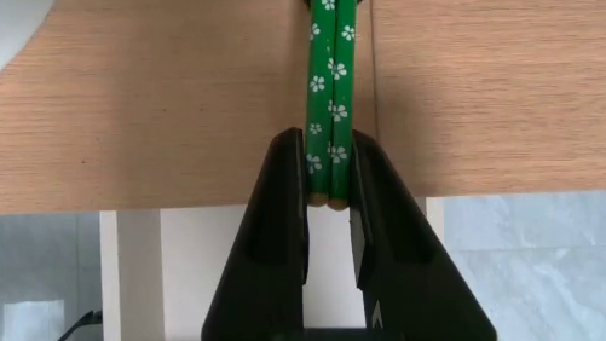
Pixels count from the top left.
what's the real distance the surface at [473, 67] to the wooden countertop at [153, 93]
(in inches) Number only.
4.6
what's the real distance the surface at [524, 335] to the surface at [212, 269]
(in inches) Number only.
29.3
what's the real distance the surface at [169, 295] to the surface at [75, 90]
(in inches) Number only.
18.3
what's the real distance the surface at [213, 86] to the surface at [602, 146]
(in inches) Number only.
5.7
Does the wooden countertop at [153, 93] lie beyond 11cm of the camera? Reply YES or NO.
YES
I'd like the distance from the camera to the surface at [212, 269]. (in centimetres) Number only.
54.7
